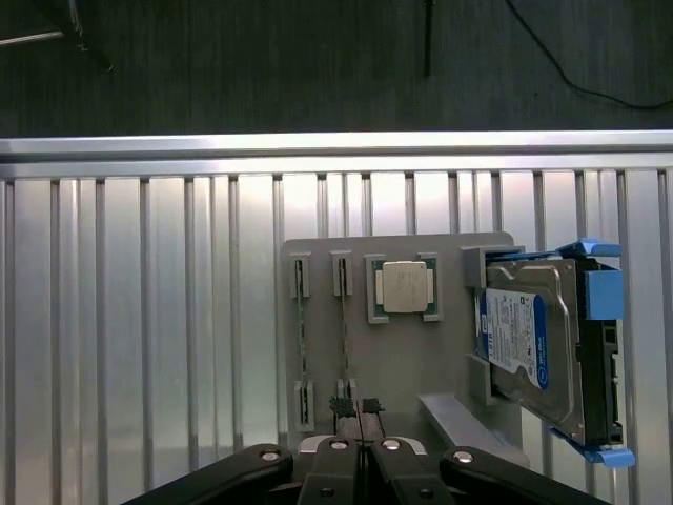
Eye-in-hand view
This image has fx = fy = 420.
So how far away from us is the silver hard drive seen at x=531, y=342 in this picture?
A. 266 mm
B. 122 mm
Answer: A.
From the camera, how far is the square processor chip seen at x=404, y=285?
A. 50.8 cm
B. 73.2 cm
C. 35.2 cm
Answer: C.
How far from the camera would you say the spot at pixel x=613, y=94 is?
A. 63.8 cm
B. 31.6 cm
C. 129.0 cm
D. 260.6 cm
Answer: C.
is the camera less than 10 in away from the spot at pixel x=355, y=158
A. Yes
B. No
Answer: B.
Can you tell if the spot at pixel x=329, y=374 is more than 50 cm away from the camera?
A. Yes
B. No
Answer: B.
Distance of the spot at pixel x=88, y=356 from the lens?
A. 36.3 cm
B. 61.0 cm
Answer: A.
